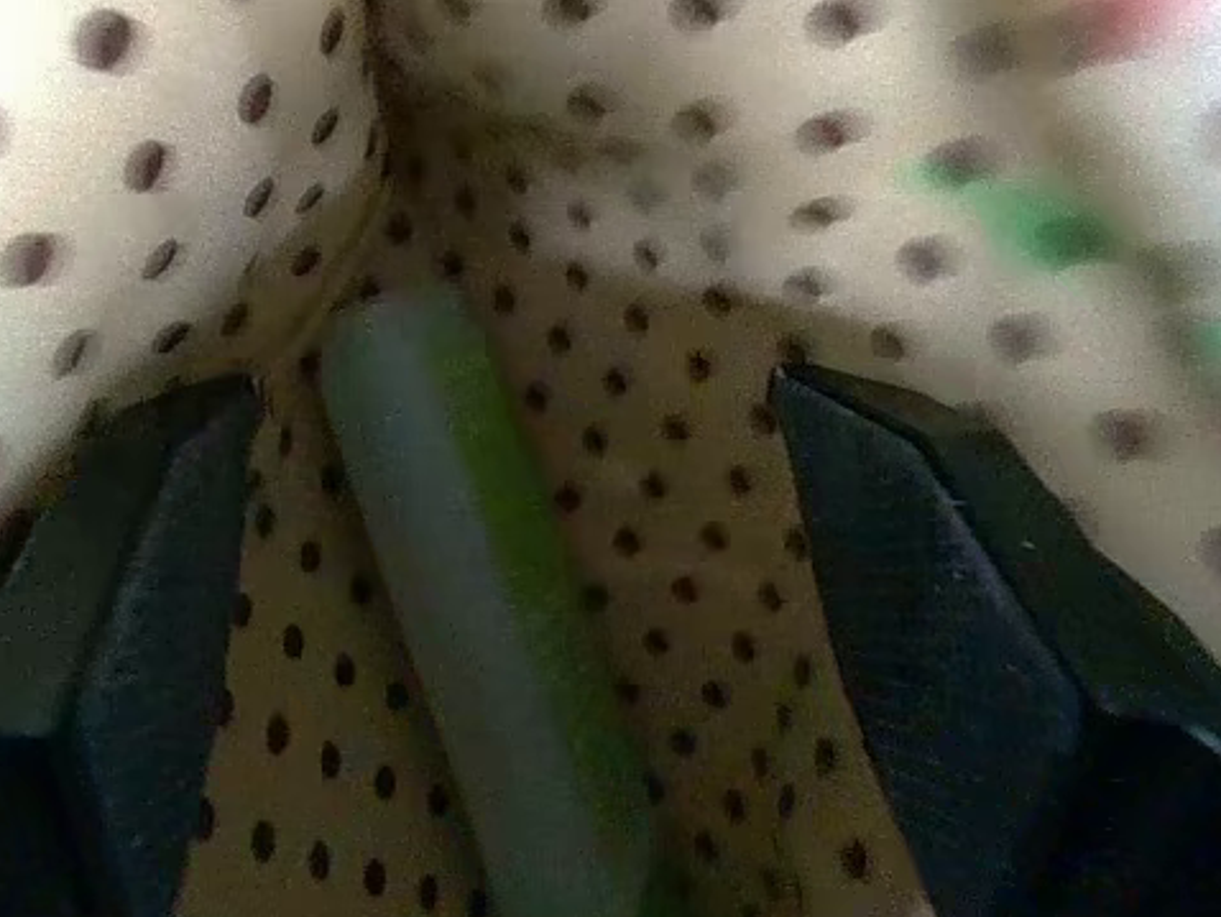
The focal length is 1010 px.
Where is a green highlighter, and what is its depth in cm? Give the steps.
Position in the image: (438, 455)
Endpoints: (412, 655), (575, 600)
Size in the image = √((575 − 412)² + (655 − 600)²) = 172 px
Real size ≈ 2.2 cm
Distance = focal length × real size ÷ size in the image = 1010 × 2.2 ÷ 172 = 12.9 cm
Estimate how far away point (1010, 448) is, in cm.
7.9
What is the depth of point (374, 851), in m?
0.12
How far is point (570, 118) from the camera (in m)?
0.10
